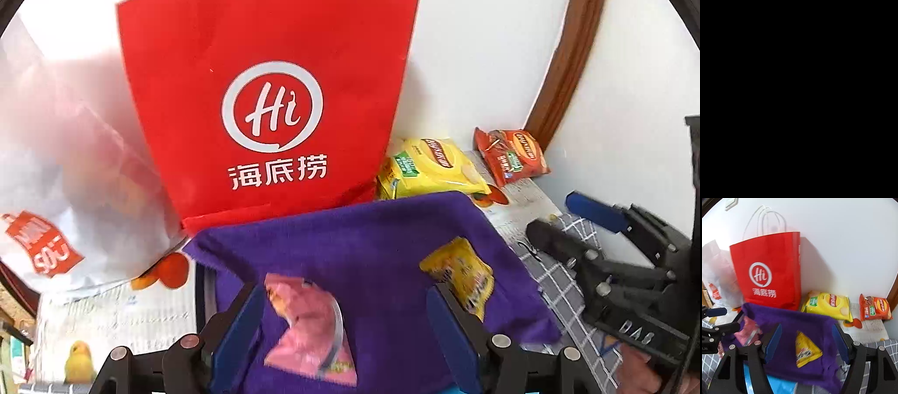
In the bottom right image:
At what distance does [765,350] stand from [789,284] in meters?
0.21

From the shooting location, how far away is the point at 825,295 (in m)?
0.35

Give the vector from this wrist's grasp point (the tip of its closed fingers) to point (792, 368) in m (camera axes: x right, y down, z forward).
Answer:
(-0.033, 0.133, 0.049)

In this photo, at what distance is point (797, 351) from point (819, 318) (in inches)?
5.20

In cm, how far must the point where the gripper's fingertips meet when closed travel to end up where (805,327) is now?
16.5

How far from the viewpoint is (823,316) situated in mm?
284

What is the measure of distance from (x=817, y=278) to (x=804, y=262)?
0.08 m

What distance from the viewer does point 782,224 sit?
24.3 centimetres

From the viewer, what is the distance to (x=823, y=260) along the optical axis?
0.31 metres

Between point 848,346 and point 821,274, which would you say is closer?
point 848,346

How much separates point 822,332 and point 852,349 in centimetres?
21.0

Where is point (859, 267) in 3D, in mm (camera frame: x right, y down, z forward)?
(225, -114, 293)

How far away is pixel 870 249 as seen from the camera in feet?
0.77

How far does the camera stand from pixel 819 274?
34.6 cm

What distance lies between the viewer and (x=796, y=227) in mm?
250

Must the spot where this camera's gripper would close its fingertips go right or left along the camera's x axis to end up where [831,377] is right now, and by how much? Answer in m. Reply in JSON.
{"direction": "right", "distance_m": 0.051}

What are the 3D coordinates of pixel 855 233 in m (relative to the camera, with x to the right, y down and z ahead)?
(0.182, -0.219, 0.218)

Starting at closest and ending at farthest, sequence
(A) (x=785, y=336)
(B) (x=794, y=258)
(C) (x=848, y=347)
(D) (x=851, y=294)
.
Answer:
(C) (x=848, y=347) < (B) (x=794, y=258) < (A) (x=785, y=336) < (D) (x=851, y=294)

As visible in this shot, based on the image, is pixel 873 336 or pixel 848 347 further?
pixel 873 336

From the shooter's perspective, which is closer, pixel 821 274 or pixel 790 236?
pixel 790 236

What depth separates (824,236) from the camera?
0.26 meters

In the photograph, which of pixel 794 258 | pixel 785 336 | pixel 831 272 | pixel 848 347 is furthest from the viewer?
pixel 831 272

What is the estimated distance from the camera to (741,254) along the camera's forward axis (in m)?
0.23

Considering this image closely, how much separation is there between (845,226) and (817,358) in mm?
404

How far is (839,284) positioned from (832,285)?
0.03 meters

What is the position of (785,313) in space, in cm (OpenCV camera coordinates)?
(-5.1, 5.7, 30.7)

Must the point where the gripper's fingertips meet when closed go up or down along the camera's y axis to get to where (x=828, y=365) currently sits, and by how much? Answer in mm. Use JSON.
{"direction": "down", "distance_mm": 112}
